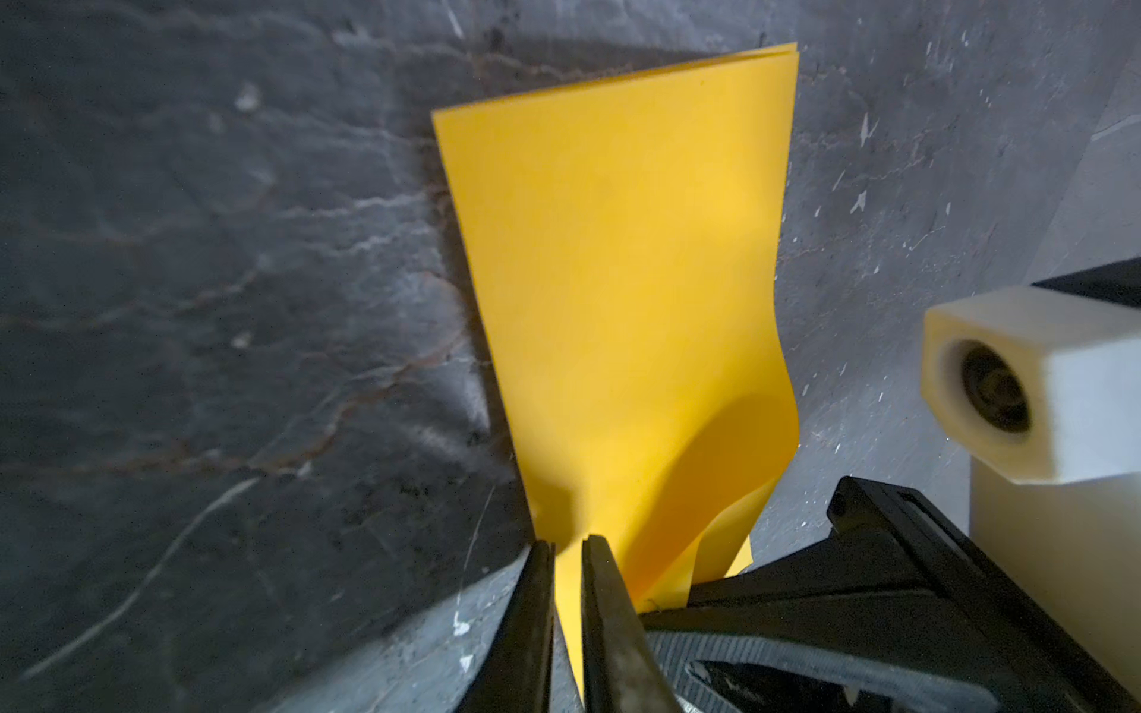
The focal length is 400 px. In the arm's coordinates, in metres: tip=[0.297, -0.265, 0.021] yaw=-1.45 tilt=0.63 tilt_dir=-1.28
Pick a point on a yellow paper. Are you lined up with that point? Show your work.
Yellow paper: at (615, 182)
Where the gripper would land if lowered vertically: (545, 543)
Error right in the picture: about 0.016 m
Error up in the picture: about 0.080 m
Picture right, in the arm's axes = (cos(yaw), sin(yaw)) = (cos(-1.45), sin(-1.45)) = (0.121, -0.993)
Picture up, in the arm's axes = (-sin(yaw), cos(yaw)) = (0.993, 0.121)
Move = error right * picture right + error up * picture up = 0.016 * (0.121, -0.993) + 0.080 * (0.993, 0.121) = (0.081, -0.006) m
Goal = tip + move = (0.297, -0.265) + (0.081, -0.006) = (0.378, -0.271) m
Length of the move = sqrt(0.081^2 + (-0.006)^2) = 0.081 m
Lined up (within 0.02 m)? 0.081 >= 0.02, so no
